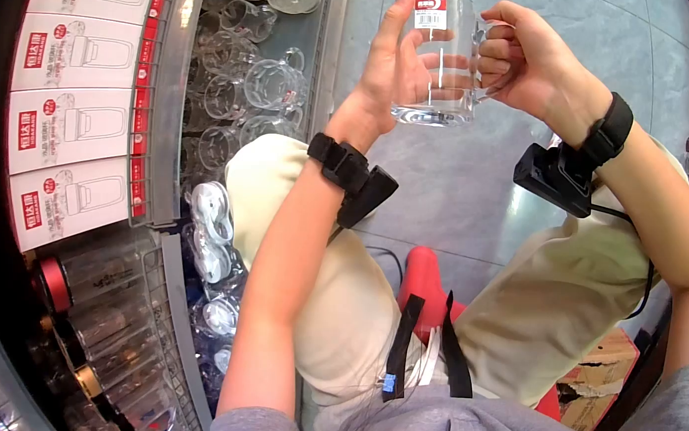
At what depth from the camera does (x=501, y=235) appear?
2.413 ft

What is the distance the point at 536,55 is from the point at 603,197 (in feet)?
0.630

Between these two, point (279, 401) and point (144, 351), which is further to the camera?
point (144, 351)

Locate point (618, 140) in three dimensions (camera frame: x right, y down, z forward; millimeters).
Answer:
(189, -51, 141)

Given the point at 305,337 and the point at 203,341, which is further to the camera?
the point at 203,341

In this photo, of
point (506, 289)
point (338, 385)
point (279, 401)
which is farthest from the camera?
point (338, 385)

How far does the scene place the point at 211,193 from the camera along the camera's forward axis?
0.475 meters

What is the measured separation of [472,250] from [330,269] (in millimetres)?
552

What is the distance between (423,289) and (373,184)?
426 mm

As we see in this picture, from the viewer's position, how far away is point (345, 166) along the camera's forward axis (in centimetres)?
26.6

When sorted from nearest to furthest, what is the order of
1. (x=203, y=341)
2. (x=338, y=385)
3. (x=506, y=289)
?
(x=506, y=289) → (x=338, y=385) → (x=203, y=341)

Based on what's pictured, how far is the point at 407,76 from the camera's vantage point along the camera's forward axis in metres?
0.270

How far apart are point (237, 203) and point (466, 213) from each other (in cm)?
62.3

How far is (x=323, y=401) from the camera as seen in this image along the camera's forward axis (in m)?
0.418

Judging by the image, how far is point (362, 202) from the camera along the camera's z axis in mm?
310

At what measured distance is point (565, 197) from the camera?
7.53 inches

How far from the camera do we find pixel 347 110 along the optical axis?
0.250m

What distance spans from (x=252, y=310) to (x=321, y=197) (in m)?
0.131

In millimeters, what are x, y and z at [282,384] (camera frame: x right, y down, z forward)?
(-57, 154, 245)

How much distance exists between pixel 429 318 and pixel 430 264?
211 millimetres

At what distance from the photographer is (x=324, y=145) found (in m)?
0.250

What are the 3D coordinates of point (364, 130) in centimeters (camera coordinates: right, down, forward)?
(1.7, -7.5, 26.3)
